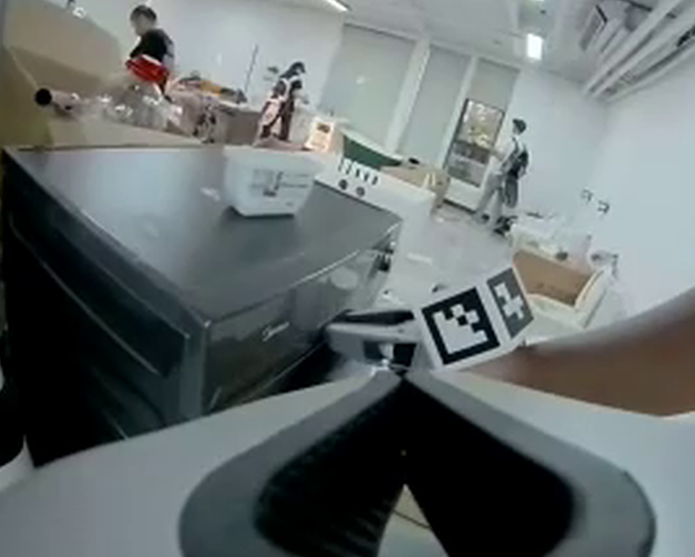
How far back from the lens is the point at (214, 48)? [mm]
It's roughly 4543 mm from the lens.
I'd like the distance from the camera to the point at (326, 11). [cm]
The depth is 401.9 cm.
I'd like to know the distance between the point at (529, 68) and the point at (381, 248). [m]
It comes to 4.321 m.
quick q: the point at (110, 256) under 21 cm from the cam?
no
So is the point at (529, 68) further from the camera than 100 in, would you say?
yes
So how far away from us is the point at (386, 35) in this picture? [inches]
Looks like 159.2 in.
